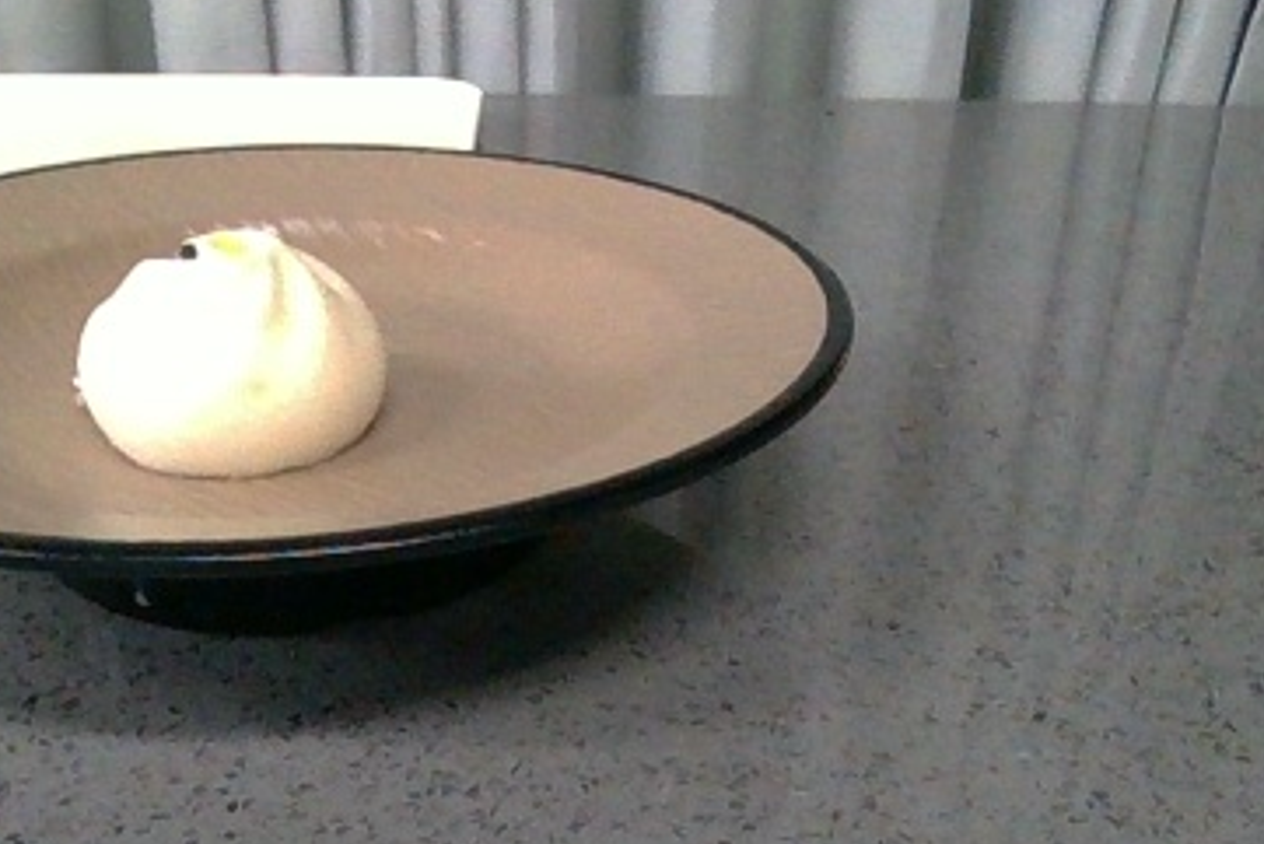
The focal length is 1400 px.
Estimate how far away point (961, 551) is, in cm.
28.4
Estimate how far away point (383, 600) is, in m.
0.265
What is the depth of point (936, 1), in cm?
65.8
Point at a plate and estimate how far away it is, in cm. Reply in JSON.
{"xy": [582, 306], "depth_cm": 32.2}
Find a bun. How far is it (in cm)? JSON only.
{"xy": [225, 358], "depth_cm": 24.5}
